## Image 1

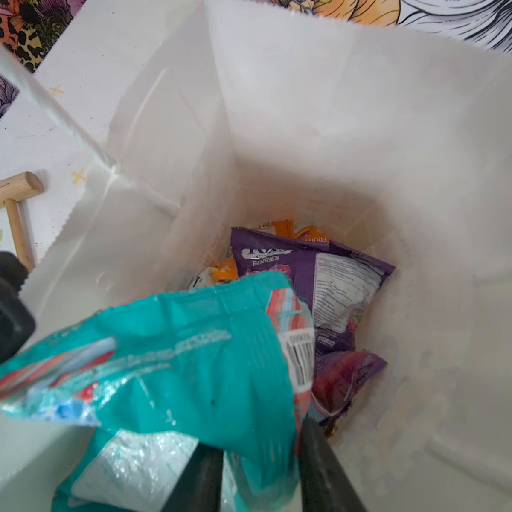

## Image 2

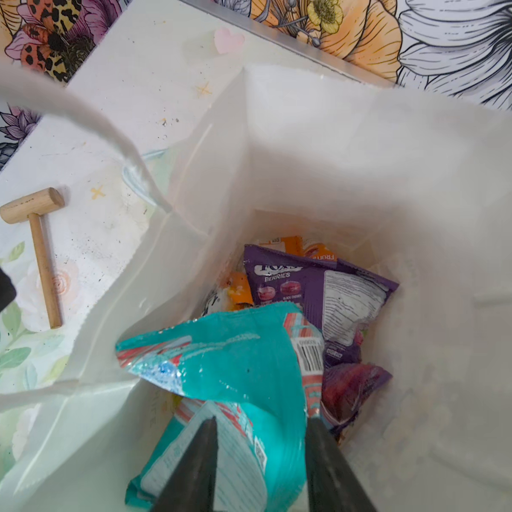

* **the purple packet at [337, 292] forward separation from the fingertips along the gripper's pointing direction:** 0.132 metres
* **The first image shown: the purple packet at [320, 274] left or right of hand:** Right
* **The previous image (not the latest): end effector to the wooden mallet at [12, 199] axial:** 0.315 metres
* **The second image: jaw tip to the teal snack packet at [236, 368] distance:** 0.033 metres
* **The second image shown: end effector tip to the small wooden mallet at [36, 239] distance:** 0.433 metres
